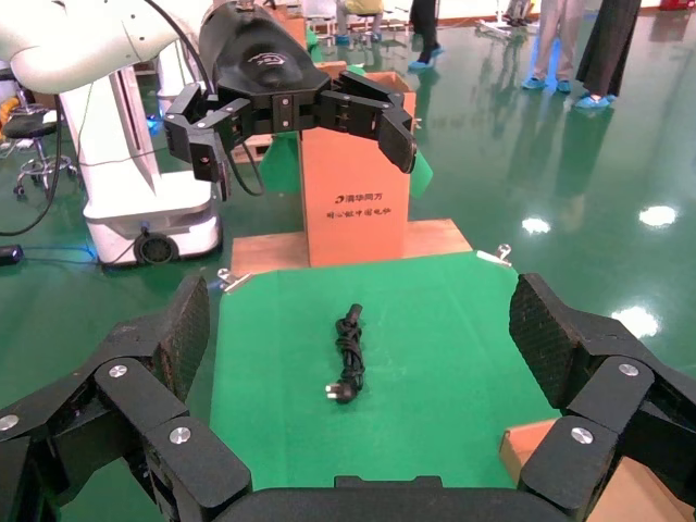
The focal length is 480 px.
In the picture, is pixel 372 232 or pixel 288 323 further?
pixel 372 232

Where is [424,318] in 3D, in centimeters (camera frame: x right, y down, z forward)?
(14.1, 10.6, 88.2)

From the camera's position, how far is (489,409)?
70.3cm

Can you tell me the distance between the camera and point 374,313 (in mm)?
891

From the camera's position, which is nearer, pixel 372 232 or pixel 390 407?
pixel 390 407

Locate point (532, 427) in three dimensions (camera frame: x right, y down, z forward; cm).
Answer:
(23.3, 21.2, 60.3)

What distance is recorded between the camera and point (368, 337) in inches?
32.91

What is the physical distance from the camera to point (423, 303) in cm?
91.6

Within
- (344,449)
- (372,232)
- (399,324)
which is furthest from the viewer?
(372,232)

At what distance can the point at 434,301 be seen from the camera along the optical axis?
0.920 m

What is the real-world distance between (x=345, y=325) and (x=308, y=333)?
70 millimetres

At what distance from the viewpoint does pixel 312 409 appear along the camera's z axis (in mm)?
704

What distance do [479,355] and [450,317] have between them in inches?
4.09

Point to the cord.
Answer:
[348,355]

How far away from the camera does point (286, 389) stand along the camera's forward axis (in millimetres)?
737

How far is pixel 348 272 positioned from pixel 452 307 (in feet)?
0.756

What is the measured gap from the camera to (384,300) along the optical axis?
92.5 cm

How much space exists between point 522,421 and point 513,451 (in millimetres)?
109
